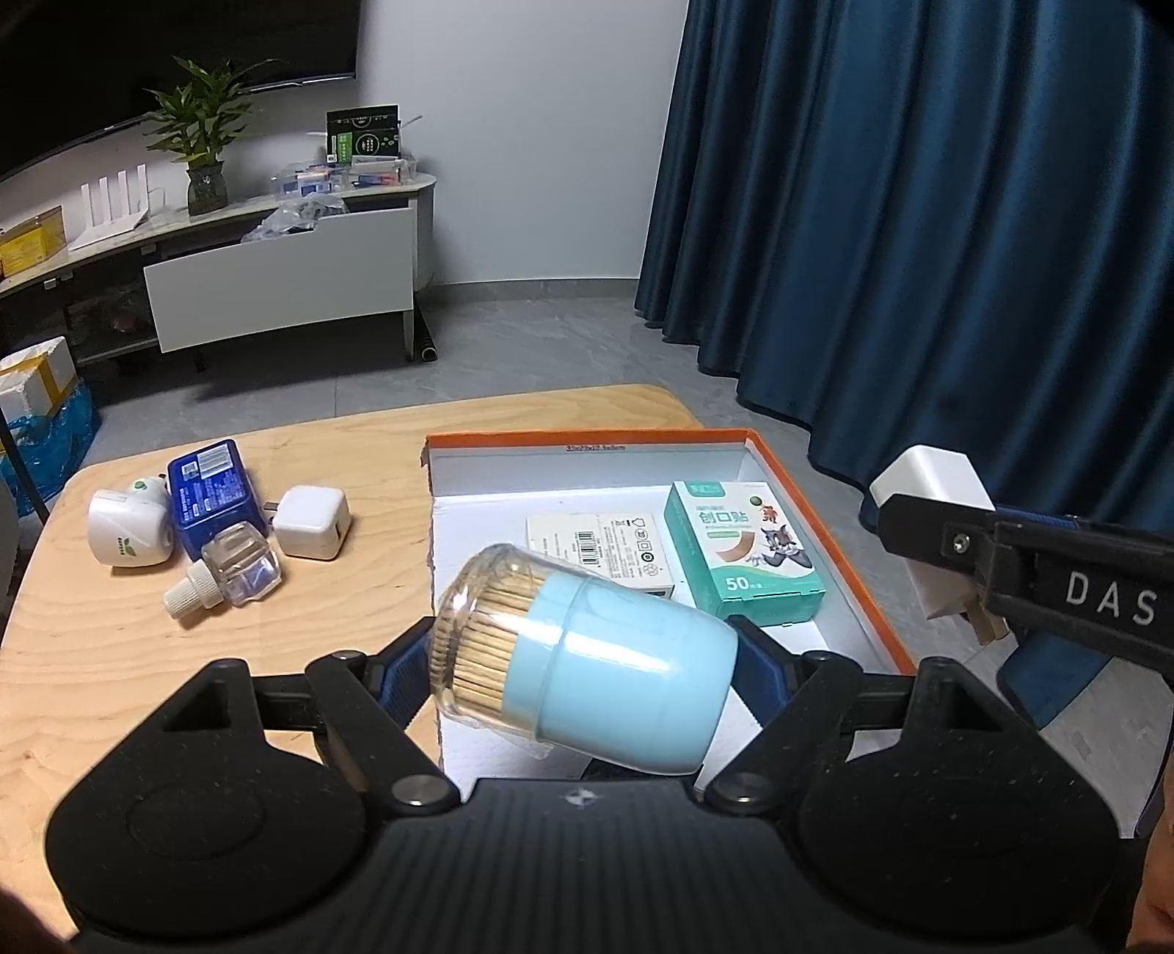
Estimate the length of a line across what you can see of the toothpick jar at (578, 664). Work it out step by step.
Real size ≈ 4.1 cm
Edge pixels: (553, 746), (605, 580)
Apparent size = √((605 − 553)² + (746 − 580)²) = 174 px
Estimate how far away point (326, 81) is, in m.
0.94
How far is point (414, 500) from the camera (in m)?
0.35
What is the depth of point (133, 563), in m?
0.26
